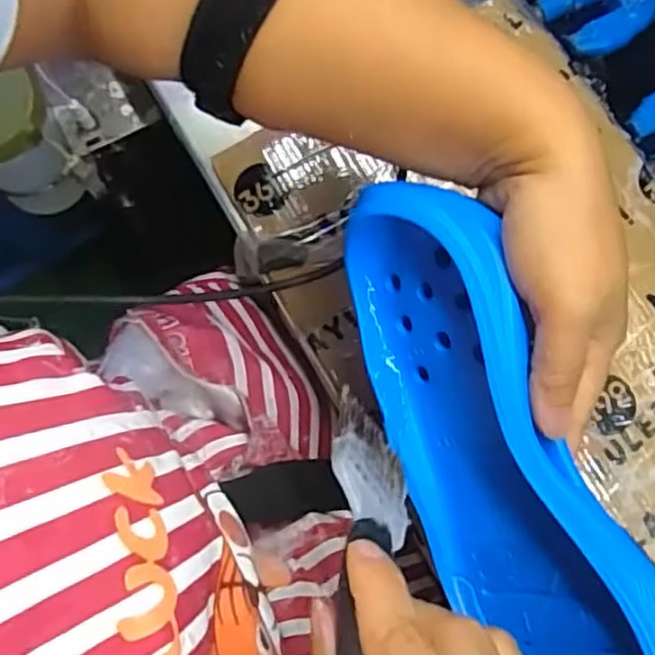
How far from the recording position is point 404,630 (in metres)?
0.191

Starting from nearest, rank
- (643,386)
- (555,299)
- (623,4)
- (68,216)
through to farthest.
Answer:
(555,299) < (643,386) < (623,4) < (68,216)

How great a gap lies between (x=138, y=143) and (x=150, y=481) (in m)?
0.391

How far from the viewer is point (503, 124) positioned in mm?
237

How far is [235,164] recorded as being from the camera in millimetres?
438

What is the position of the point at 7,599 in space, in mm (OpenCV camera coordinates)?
(-70, 60, 162)

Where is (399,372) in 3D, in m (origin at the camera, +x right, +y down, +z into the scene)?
(0.031, 0.019, 0.297)

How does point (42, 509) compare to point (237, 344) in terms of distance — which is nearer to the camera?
point (42, 509)

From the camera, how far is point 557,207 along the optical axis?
232 millimetres

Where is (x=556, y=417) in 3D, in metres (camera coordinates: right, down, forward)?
(0.085, 0.033, 0.249)

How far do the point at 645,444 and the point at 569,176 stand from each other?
0.657 ft

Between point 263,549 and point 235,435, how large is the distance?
0.194 feet

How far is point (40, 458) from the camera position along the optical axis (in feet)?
0.614

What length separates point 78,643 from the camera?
174 millimetres

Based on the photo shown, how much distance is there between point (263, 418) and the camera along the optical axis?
36.1 cm

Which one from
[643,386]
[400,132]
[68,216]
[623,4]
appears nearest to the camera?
[400,132]

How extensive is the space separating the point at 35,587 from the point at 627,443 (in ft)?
1.008

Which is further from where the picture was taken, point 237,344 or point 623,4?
point 623,4

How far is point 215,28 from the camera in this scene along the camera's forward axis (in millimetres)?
240

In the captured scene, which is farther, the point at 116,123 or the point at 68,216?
the point at 68,216

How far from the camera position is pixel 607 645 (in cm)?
24.3

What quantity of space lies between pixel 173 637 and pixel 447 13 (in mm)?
210

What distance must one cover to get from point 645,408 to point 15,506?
32.0 cm
